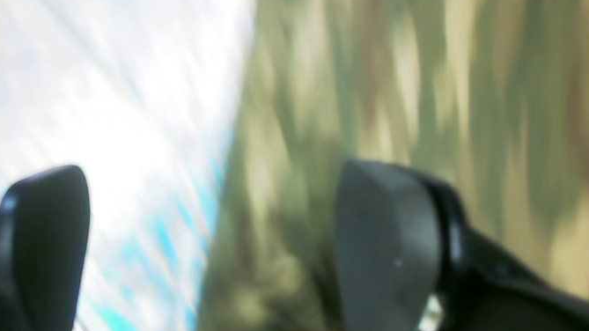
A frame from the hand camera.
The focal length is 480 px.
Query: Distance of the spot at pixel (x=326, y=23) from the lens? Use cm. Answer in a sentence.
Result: By my estimate, the spot at pixel (x=326, y=23) is 28.3 centimeters from the camera.
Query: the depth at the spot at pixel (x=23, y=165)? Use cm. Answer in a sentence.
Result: The picture puts the spot at pixel (x=23, y=165) at a depth of 26.5 centimeters.
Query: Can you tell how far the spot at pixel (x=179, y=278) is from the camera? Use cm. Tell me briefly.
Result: The spot at pixel (x=179, y=278) sits 22.6 centimeters from the camera.
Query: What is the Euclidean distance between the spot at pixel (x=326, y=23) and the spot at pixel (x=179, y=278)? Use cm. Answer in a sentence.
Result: As the crow flies, the spot at pixel (x=326, y=23) to the spot at pixel (x=179, y=278) is 16.2 centimeters.
